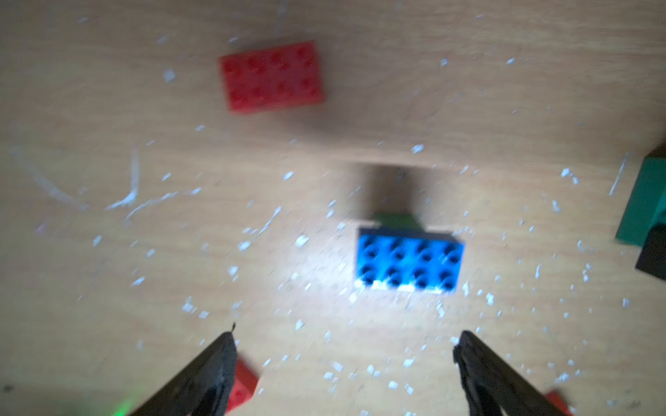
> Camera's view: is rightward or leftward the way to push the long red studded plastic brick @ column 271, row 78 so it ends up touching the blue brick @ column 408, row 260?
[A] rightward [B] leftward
[A] rightward
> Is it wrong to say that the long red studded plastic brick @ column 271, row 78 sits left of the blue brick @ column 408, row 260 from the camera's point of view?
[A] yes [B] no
[B] no
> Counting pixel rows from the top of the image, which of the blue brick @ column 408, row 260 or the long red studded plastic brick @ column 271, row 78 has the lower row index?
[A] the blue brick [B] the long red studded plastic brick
[B] the long red studded plastic brick
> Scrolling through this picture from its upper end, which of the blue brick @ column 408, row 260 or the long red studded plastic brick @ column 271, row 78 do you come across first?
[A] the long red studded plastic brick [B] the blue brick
[A] the long red studded plastic brick
